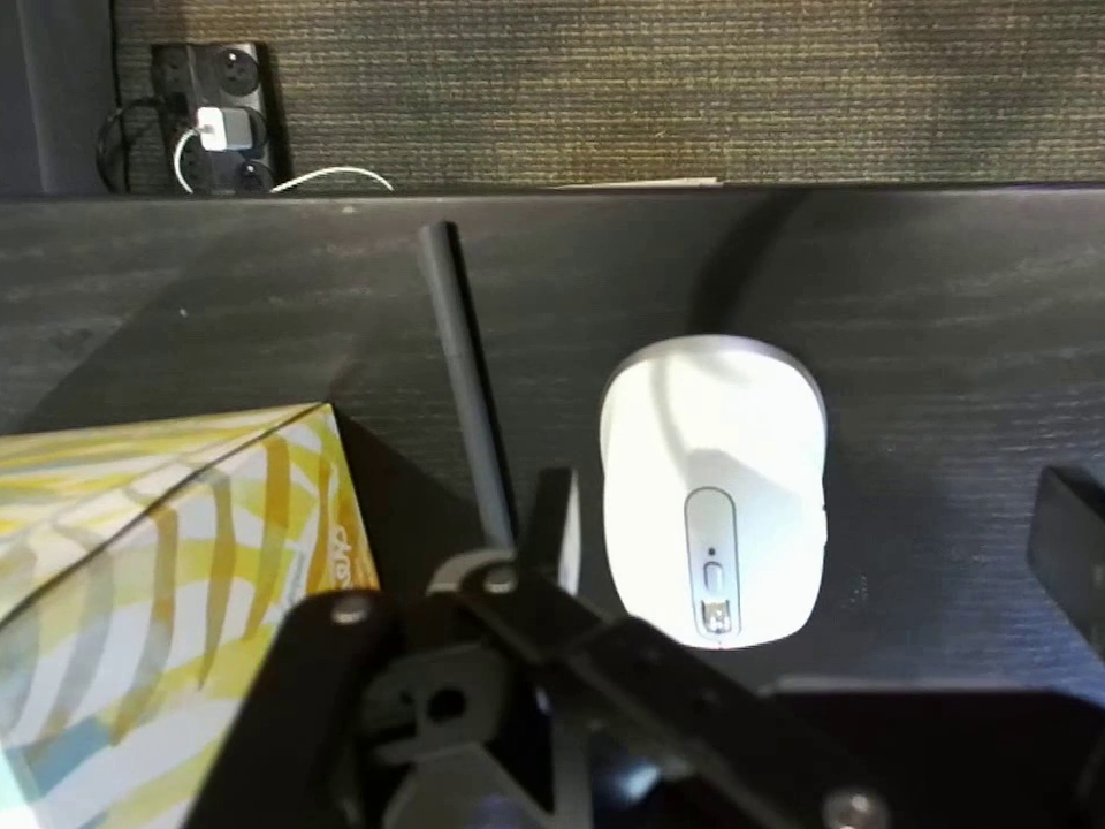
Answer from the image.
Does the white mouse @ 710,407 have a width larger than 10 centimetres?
No
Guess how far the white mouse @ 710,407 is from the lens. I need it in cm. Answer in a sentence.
I'd say 21.0 centimetres.
